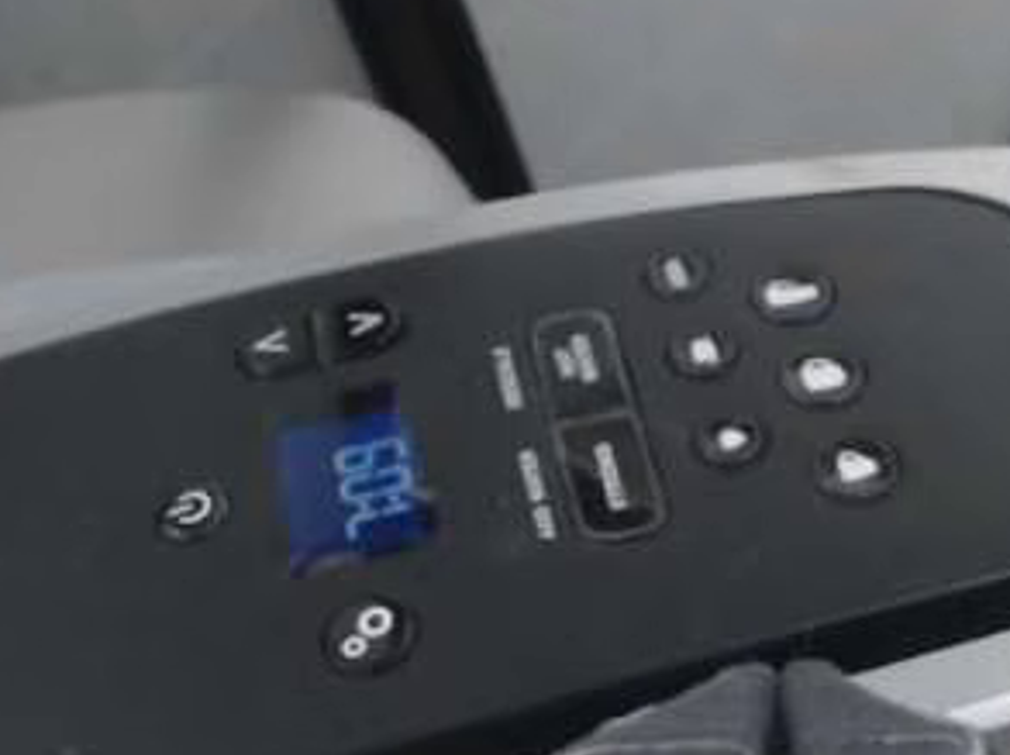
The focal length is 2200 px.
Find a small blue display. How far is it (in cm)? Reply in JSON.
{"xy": [353, 470], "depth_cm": 26.2}
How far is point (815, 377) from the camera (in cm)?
26.6
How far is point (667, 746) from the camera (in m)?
0.105
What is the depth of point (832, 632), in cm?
24.5
